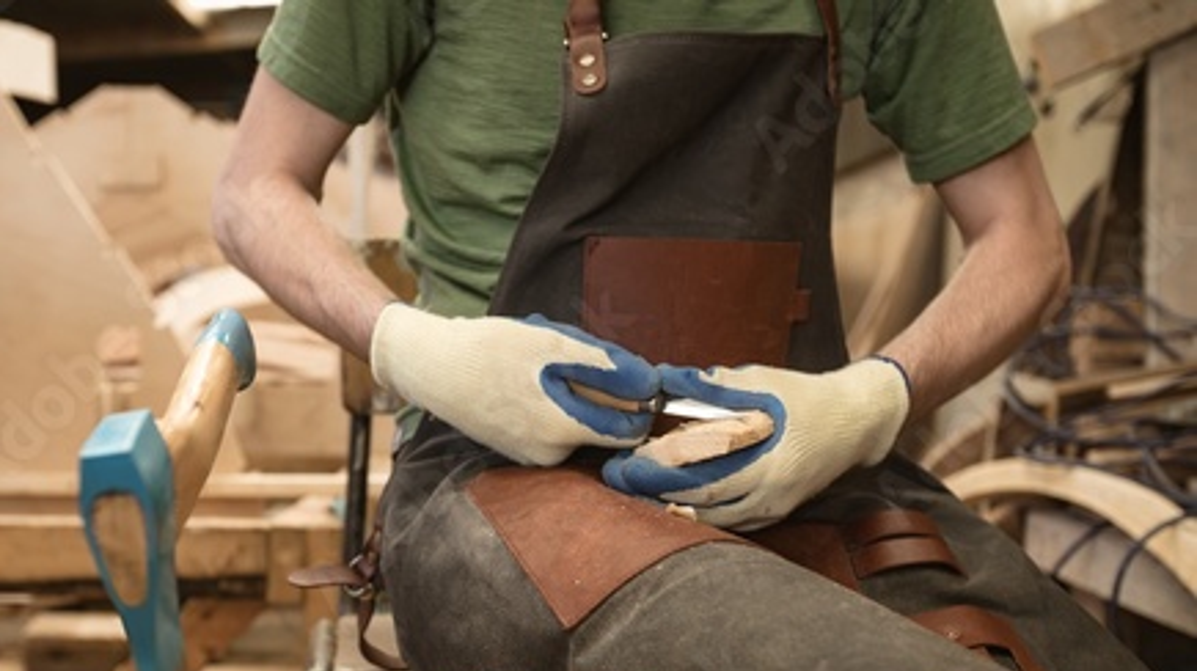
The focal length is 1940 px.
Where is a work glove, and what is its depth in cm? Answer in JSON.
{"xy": [780, 457], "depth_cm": 132.0}
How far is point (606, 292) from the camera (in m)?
1.44
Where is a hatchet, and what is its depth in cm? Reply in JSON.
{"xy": [158, 504], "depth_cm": 100.0}
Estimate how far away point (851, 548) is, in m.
1.40
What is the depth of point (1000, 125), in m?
1.57
